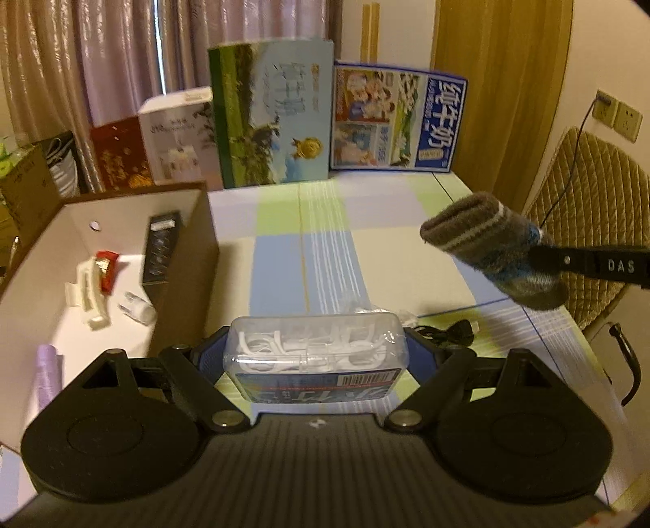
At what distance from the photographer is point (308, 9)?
1.02 meters

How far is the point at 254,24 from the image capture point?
100.1cm

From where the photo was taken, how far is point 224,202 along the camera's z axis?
524 millimetres

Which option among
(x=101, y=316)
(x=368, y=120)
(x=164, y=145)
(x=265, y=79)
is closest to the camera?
(x=101, y=316)

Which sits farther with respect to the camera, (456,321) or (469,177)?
(469,177)

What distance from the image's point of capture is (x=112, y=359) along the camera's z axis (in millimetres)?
77

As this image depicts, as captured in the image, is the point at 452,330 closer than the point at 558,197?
Yes

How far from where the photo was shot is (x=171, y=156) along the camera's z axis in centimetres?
47.9

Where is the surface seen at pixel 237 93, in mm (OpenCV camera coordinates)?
(-131, -269, 430)

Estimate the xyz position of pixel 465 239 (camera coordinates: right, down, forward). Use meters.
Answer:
(0.117, -0.015, 0.219)

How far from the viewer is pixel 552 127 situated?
692 mm

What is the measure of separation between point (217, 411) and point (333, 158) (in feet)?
1.92

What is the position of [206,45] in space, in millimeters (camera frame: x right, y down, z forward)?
(-488, -941, 1027)

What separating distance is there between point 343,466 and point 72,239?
1.615ft

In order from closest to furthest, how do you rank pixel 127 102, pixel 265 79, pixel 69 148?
pixel 265 79 → pixel 69 148 → pixel 127 102

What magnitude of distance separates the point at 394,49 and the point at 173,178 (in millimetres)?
689

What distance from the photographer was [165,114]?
423 millimetres

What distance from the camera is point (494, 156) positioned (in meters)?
0.74

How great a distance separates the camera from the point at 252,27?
1007 millimetres

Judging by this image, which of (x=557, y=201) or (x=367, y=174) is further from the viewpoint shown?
(x=557, y=201)

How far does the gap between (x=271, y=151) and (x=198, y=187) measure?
0.21 m

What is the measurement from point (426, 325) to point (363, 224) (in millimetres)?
208

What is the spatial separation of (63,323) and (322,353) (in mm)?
404
